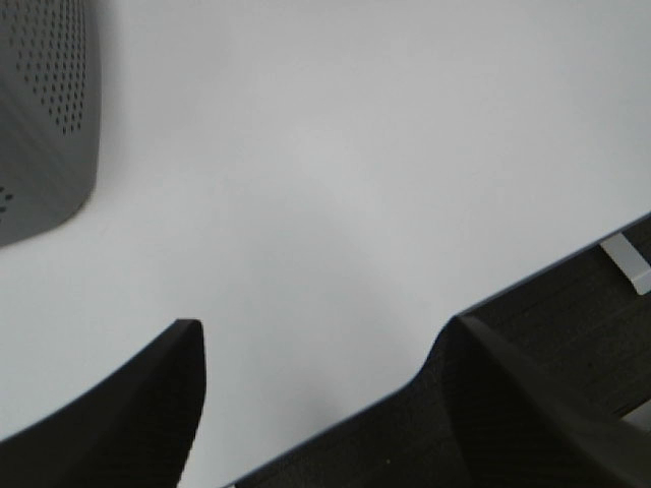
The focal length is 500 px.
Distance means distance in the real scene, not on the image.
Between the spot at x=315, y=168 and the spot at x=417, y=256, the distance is 0.11 m.
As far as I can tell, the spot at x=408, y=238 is 0.39 m from the camera.
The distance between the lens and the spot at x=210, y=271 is 0.38 m.
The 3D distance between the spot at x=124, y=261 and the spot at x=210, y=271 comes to 0.07 m.
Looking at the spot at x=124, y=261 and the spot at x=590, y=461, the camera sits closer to the spot at x=590, y=461.
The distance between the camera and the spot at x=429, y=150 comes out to 0.42 m.
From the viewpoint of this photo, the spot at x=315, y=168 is 0.42 m away.
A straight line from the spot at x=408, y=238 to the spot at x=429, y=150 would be 0.08 m long.
